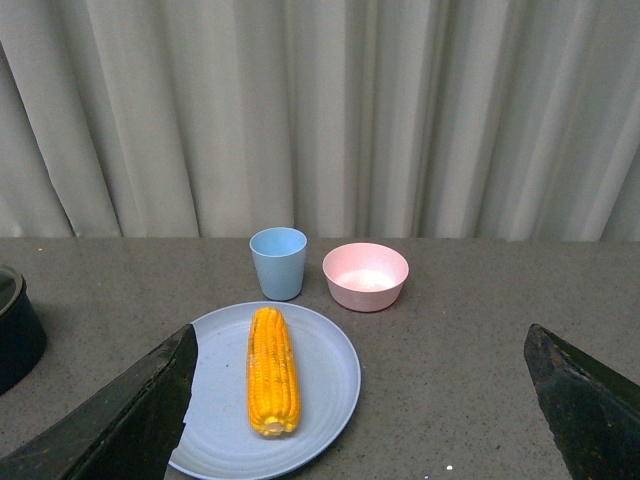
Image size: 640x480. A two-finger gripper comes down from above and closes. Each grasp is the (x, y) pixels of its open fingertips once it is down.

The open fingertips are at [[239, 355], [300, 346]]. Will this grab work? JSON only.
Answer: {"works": true}

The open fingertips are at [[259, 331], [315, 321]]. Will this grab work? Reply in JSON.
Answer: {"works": false, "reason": "finger_hits_object"}

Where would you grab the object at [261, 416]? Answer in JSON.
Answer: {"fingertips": [[238, 374], [305, 366]]}

